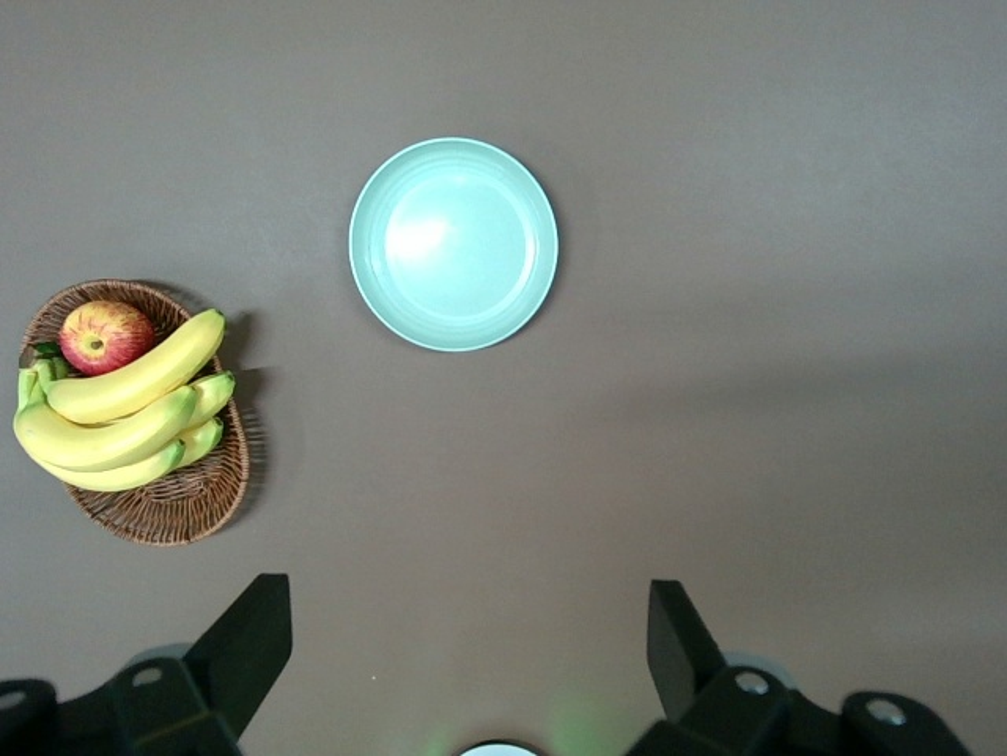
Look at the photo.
Operator: narrower than 0.3 metres, the plate located at (452, 224)?
(A) Yes (B) No
Robot: (A)
